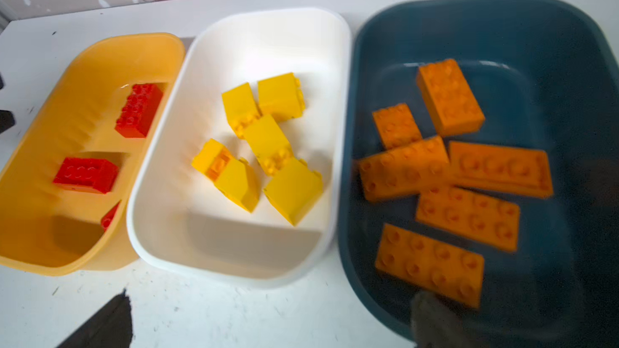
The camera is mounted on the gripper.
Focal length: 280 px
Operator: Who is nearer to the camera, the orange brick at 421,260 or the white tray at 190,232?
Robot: The orange brick, by the look of it.
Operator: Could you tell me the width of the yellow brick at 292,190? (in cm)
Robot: Around 3.9 cm, I'd say.
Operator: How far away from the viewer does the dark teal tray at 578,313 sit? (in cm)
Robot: Roughly 17.3 cm from the viewpoint.
